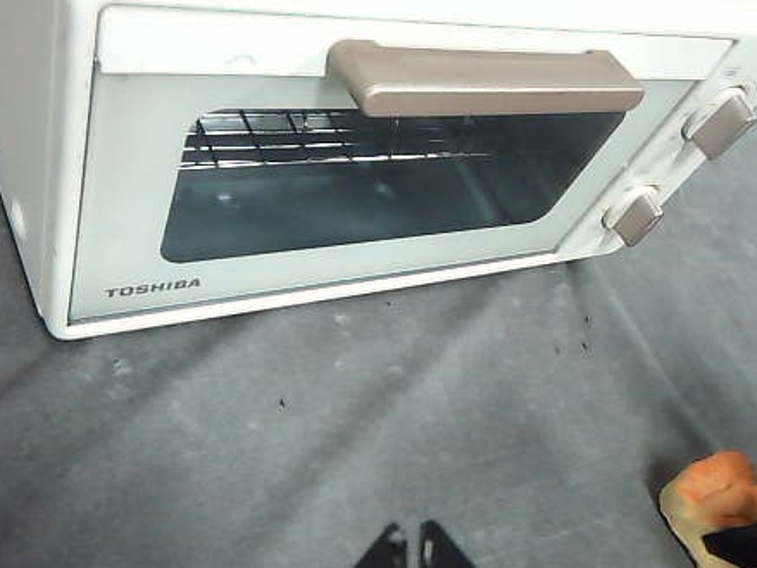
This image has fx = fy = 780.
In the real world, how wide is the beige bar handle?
0.9 inches
